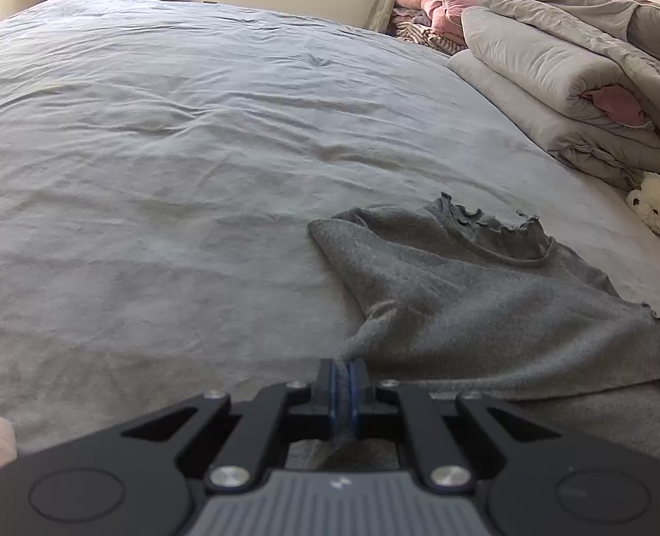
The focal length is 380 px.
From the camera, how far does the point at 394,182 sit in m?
0.348

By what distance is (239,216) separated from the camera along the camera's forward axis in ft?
0.833

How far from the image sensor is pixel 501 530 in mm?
46

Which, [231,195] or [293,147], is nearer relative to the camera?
[231,195]

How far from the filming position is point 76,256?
0.628ft

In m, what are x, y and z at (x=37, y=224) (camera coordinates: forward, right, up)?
(0.198, -0.199, 0.031)

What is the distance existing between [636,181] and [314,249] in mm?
874

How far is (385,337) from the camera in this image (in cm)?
18.6

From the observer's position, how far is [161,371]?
0.524 feet

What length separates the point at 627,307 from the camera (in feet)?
0.962

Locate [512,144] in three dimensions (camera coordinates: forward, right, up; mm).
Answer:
(579, 317, 218)

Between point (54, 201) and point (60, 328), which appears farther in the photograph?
point (54, 201)

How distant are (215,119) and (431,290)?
0.886 ft

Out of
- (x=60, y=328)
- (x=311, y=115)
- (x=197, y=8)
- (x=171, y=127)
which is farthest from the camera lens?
(x=197, y=8)

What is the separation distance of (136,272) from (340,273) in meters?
0.123

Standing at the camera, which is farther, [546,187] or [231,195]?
[546,187]

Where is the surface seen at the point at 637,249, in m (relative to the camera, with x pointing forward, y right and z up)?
(0.446, 0.479, 0.032)

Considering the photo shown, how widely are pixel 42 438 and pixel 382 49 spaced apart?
1102 mm

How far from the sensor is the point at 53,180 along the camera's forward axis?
0.758 ft

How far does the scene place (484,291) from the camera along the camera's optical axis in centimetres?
25.7

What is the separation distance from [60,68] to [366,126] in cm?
47.0

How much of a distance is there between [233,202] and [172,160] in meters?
0.077

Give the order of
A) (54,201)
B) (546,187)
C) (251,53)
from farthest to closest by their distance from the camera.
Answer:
(251,53), (546,187), (54,201)
